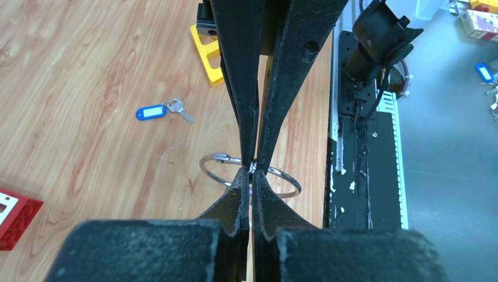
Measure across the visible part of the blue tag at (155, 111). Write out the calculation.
True size ~ 4.9 cm
Edge pixels: (135, 115), (166, 109)
Size in pixels = sqrt((166 - 135)**2 + (115 - 109)**2) = 32 px
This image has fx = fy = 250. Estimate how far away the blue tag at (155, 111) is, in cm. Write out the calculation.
Distance from the camera = focal length * true size / size in pixels = 250 * 4.9 / 32 = 38.3 cm
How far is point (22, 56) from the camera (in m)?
0.415
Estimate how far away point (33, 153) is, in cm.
36.2
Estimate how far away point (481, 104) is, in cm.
50.9
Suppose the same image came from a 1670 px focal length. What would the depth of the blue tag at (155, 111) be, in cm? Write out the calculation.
Distance from the camera = focal length * true size / size in pixels = 1670 * 4.9 / 32 = 255.7 cm
